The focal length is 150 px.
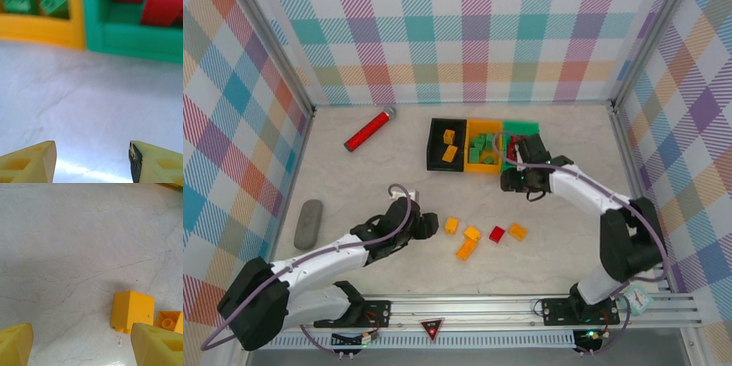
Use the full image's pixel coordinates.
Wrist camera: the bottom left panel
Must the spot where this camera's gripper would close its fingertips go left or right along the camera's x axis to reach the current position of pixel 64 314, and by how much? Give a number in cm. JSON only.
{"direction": "left", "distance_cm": 2.2}

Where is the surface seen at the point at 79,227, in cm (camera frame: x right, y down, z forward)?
(-1.5, -5.8, 18.4)

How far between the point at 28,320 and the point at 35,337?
0.059 feet

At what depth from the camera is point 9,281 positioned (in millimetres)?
140

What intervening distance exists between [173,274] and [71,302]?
16.3 cm

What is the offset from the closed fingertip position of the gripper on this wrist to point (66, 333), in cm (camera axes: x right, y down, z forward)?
(-1.9, 2.5, 5.9)

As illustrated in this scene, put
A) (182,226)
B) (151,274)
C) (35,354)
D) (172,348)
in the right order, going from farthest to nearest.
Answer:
(182,226) > (151,274) > (35,354) > (172,348)

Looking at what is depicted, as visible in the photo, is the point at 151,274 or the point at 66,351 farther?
the point at 151,274

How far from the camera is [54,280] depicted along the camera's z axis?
15.8 cm

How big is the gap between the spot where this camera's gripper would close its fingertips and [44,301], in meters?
0.07

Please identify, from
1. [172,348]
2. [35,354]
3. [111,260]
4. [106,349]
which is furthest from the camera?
[111,260]

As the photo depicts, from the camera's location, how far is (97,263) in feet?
0.60

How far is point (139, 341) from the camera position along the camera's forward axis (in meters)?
0.08

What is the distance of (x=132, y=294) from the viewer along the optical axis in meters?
0.16

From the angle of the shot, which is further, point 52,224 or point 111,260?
point 111,260

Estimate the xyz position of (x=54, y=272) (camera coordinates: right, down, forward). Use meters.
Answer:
(-0.040, -0.003, 0.160)

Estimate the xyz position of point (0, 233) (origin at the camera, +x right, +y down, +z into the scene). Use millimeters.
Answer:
(-93, -42, 146)

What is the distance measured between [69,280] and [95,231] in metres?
0.07

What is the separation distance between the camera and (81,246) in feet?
0.59

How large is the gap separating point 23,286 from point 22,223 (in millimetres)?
69

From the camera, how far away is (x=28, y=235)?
157mm

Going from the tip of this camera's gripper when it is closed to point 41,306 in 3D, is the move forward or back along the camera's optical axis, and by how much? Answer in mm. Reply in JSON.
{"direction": "forward", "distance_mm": 55}

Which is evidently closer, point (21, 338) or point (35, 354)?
point (21, 338)

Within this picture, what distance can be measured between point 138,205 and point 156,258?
0.09m

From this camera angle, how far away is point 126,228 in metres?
0.21

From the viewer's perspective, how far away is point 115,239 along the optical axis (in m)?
0.20

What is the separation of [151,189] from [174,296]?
176mm
